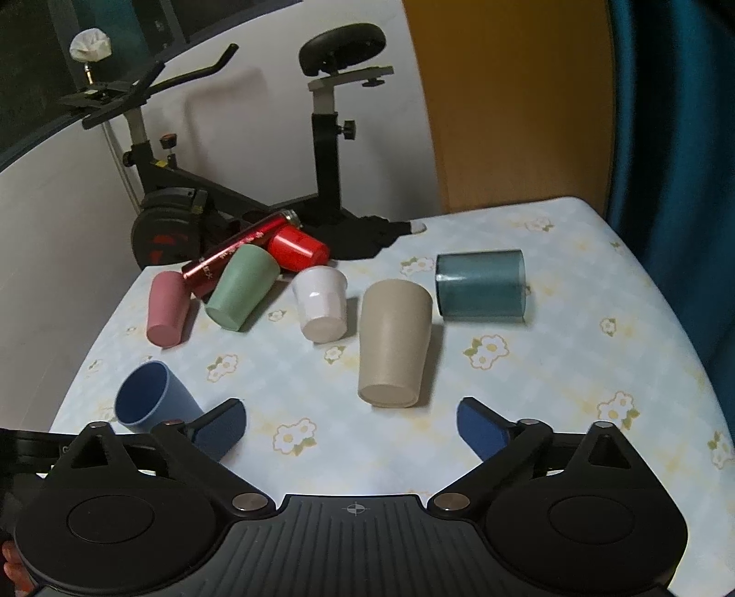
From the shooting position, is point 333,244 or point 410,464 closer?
point 410,464

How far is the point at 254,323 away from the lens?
44.2 cm

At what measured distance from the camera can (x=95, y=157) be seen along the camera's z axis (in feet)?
2.950

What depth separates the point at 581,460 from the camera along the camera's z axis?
0.211 ft

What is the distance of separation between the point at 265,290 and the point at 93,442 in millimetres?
395

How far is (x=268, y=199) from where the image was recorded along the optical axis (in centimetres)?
119.3

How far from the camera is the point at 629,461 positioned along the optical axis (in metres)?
0.061

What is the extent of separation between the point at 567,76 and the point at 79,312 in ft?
4.631

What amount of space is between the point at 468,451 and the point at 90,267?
128.0cm

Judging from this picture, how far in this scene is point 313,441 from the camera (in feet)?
1.000

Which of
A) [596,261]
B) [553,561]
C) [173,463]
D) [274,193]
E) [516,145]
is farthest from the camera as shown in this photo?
[274,193]

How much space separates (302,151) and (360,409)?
100.4 centimetres

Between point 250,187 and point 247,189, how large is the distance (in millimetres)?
16

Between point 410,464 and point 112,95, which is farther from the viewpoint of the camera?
point 112,95

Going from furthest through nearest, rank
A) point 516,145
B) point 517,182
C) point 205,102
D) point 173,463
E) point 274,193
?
point 274,193 > point 205,102 > point 517,182 > point 516,145 > point 173,463

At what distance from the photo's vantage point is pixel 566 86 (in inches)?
13.78

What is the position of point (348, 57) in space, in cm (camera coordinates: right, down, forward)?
(-2.8, -55.5, 57.1)

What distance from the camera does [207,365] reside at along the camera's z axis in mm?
408

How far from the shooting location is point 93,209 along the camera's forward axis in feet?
3.035

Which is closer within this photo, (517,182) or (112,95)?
(517,182)

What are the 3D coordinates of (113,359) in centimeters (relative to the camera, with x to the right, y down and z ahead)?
(-42.2, 6.8, 46.9)

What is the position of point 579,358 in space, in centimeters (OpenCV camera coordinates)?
(21.4, 3.9, 28.8)

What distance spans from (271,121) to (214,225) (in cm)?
39.9
